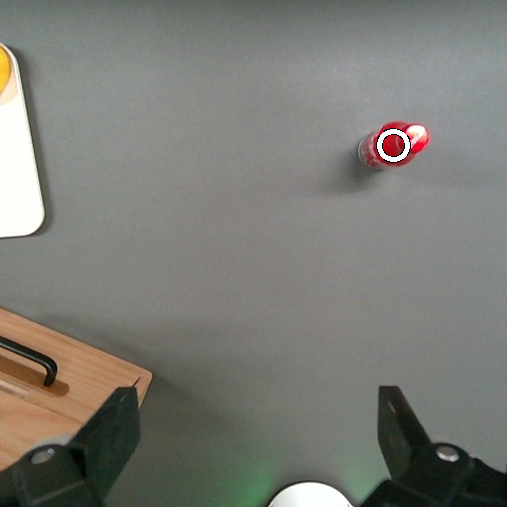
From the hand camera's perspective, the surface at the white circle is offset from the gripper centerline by 0.13 meters up.
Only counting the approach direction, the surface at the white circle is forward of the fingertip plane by 0.29 meters.
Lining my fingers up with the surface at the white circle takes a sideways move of 0.13 meters to the right.
